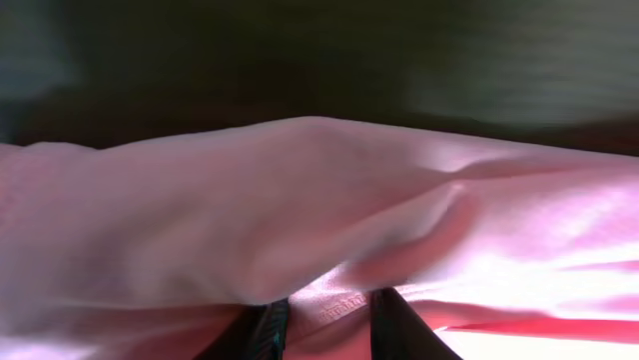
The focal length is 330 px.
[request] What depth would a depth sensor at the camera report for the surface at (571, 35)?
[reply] 7 centimeters
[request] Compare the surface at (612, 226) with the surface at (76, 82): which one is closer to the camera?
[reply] The surface at (76, 82)
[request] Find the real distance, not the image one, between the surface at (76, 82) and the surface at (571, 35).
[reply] 10 centimeters
